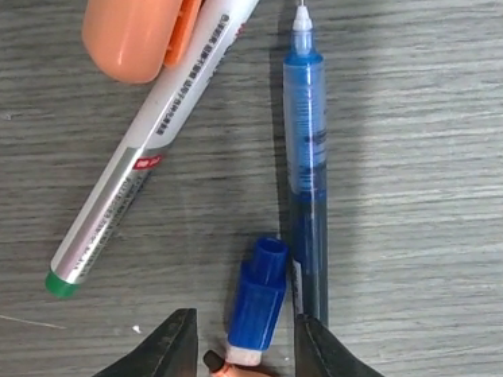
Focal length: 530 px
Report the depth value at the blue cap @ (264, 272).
Approximately 14.4 cm.
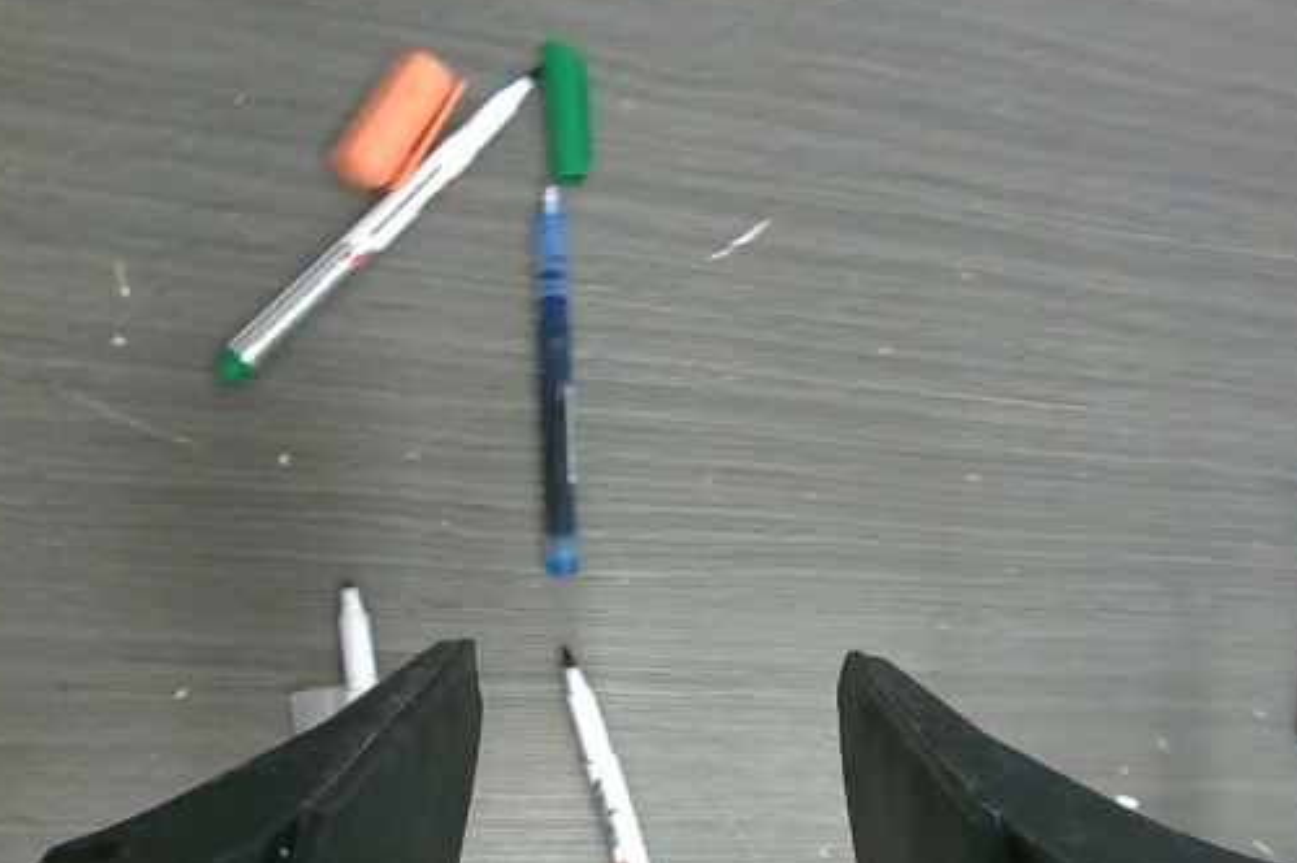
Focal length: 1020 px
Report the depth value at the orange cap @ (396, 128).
Approximately 28.8 cm.
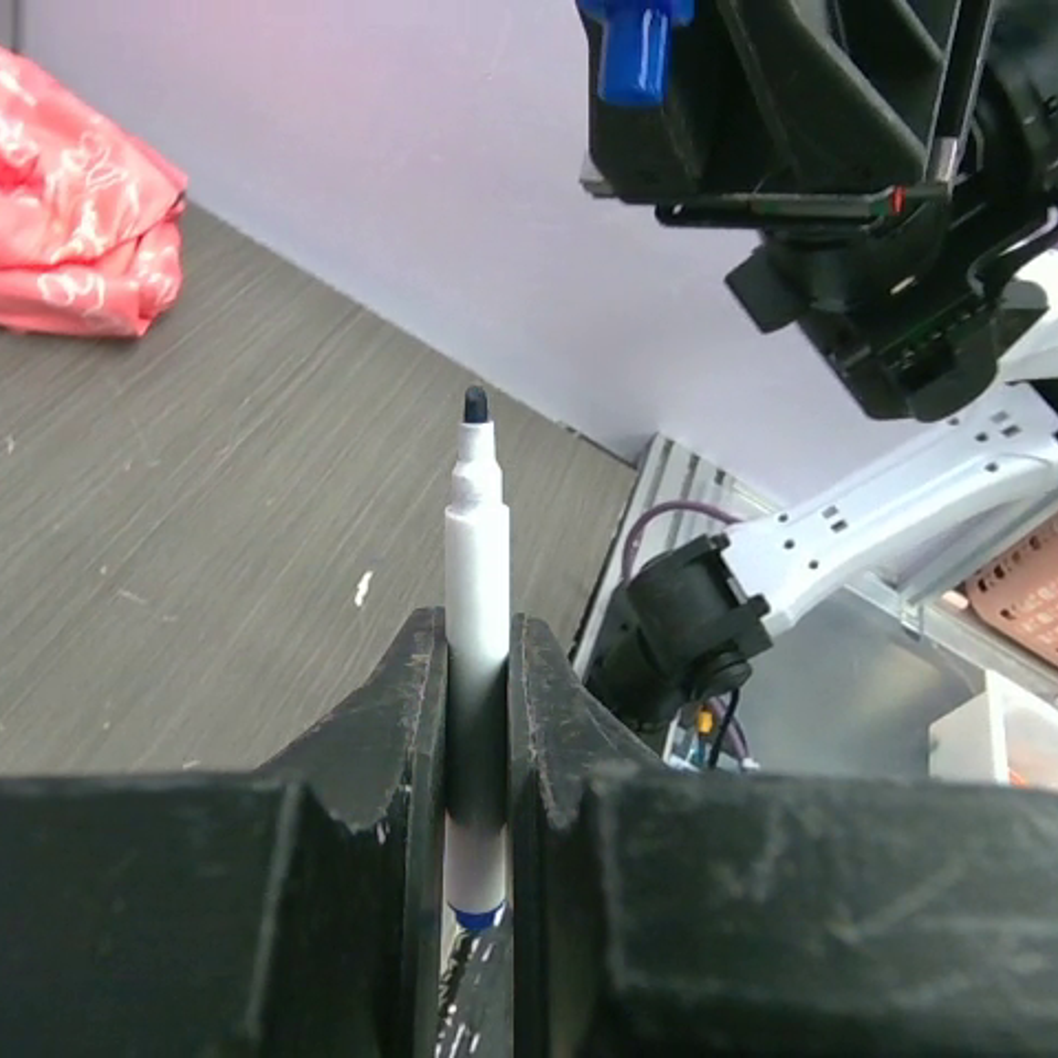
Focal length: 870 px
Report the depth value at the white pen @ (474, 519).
Approximately 11.7 cm.
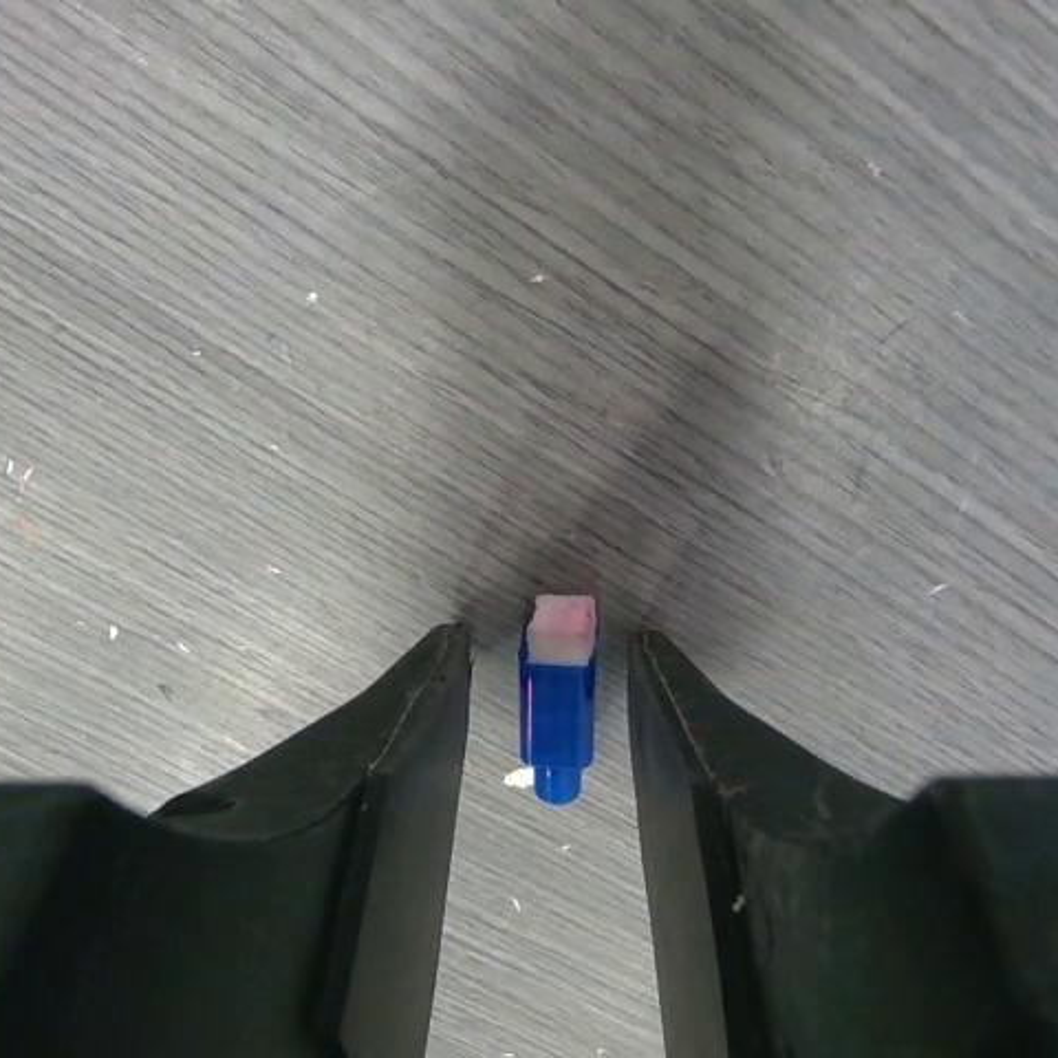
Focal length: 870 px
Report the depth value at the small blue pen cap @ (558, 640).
Approximately 13.9 cm.
